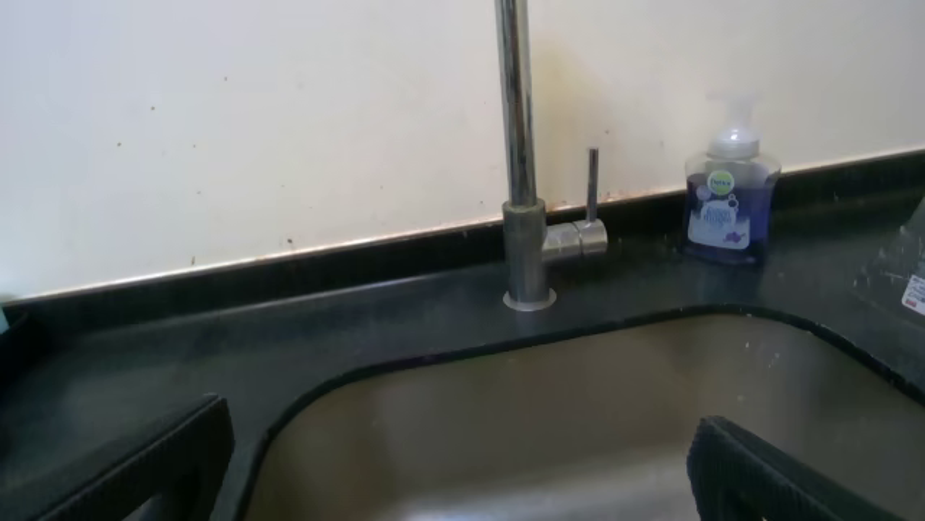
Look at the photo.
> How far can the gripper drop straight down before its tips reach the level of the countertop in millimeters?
170 mm.
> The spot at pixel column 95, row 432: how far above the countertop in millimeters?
0 mm.
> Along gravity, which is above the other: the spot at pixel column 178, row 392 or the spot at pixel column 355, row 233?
The spot at pixel column 355, row 233.
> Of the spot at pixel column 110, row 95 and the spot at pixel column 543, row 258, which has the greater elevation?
The spot at pixel column 110, row 95.
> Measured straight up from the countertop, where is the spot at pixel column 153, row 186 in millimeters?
136 mm.
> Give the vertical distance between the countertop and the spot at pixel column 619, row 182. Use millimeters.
64 mm.
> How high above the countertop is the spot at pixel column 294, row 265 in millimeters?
36 mm.
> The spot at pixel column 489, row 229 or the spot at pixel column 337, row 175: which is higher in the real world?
The spot at pixel column 337, row 175.
